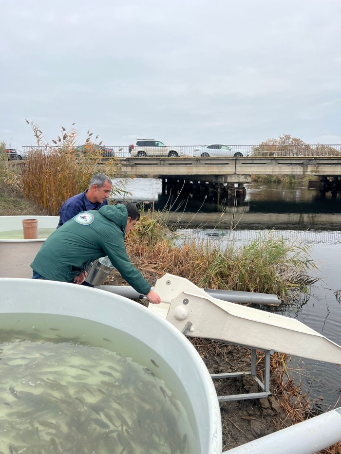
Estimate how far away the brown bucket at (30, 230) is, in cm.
446.5
